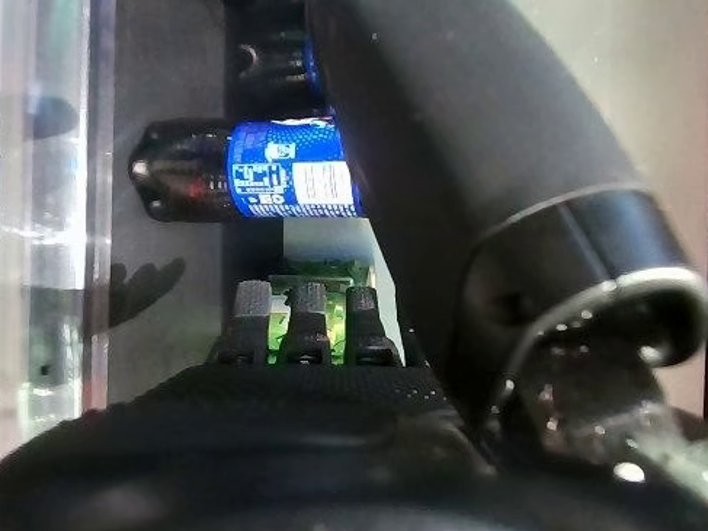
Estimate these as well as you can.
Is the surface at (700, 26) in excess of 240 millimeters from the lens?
Yes
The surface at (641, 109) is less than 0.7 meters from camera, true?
Yes
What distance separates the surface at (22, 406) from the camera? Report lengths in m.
0.227 meters
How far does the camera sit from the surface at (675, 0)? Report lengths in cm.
40.3 centimeters
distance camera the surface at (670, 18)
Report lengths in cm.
40.5 centimeters
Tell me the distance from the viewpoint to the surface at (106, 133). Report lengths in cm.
24.1 centimeters
